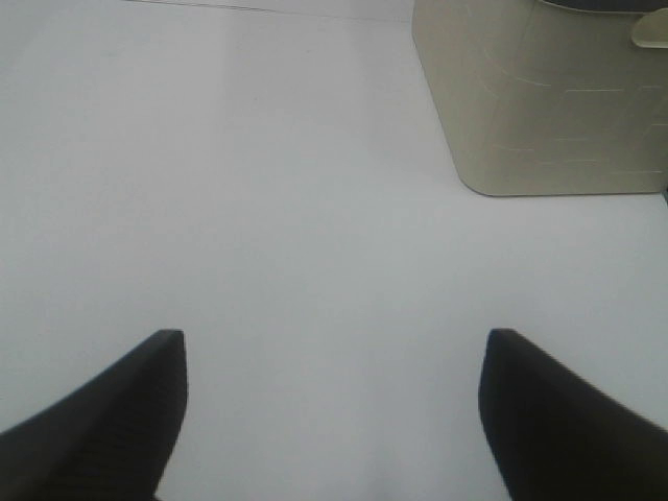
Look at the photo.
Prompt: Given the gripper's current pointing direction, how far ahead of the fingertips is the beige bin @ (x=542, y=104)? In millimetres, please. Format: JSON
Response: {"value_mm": 295}

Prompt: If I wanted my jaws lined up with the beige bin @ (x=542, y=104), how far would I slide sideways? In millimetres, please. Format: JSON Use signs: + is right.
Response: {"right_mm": 161}

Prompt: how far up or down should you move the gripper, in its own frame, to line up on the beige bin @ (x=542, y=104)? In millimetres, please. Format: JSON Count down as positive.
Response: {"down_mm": -21}

